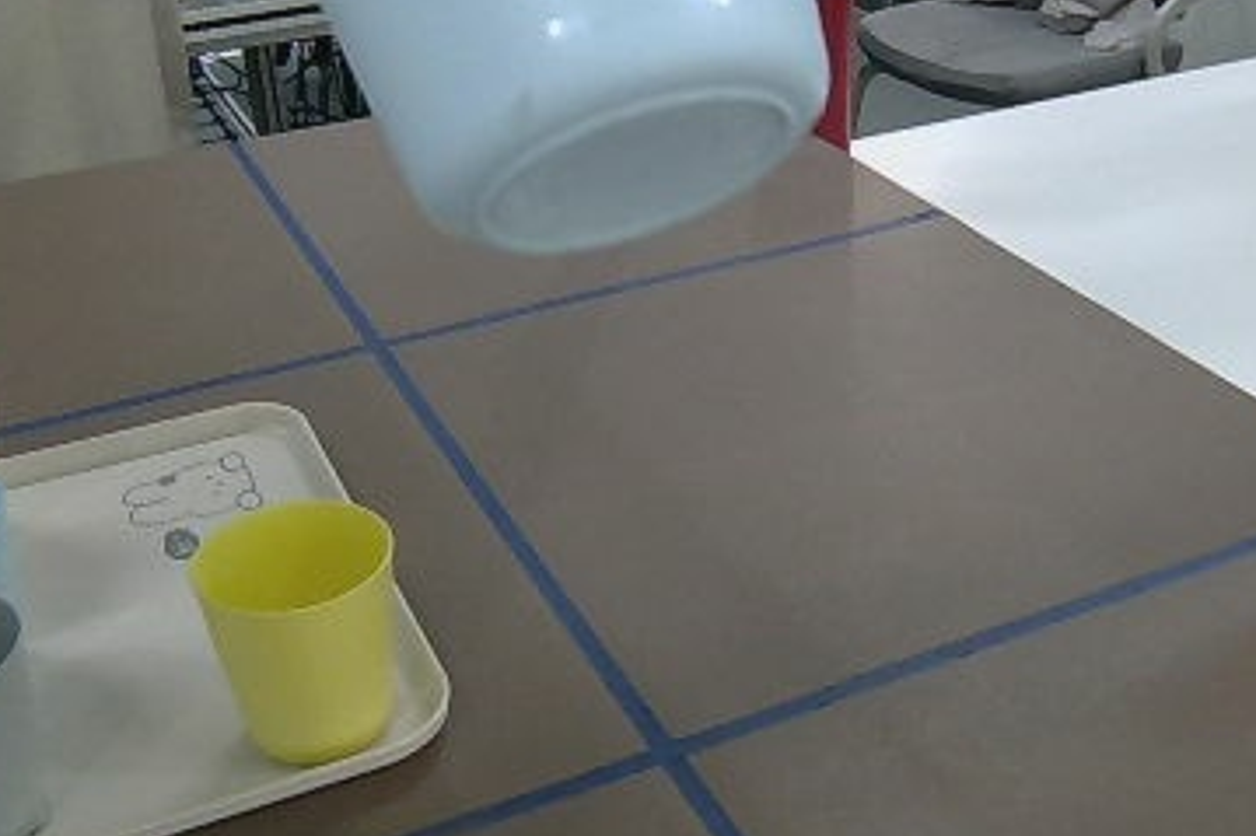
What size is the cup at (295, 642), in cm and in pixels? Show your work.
Real size ≈ 10.1 cm
Edges: (287, 506), (304, 764)
Apparent size = √((304 − 287)² + (764 − 506)²) = 259 px
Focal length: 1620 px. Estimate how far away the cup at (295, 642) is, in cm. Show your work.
Distance from the camera = focal length × real size ÷ apparent size = 1620 × 10.1 ÷ 259 = 63.2 cm
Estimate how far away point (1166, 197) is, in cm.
137.5
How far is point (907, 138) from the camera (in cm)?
152.5
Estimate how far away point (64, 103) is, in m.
1.77
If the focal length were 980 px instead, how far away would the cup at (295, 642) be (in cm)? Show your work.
Distance from the camera = focal length × real size ÷ apparent size = 980 × 10.1 ÷ 259 = 38.2 cm
